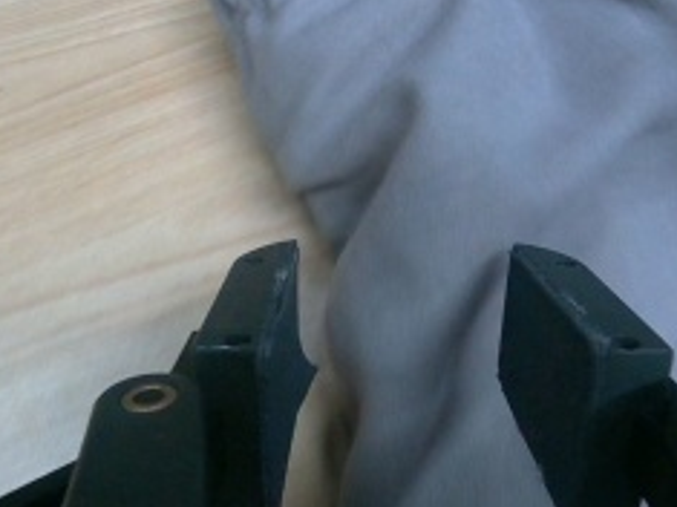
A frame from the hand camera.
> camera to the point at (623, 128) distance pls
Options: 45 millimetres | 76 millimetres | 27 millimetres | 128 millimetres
128 millimetres
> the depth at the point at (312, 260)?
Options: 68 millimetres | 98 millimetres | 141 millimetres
141 millimetres
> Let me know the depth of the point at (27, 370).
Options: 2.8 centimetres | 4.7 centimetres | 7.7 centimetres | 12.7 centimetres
12.7 centimetres
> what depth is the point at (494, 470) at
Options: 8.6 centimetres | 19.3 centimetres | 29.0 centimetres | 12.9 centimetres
8.6 centimetres
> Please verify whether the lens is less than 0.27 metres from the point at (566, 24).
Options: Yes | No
Yes
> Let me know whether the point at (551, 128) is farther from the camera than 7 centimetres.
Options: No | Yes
Yes
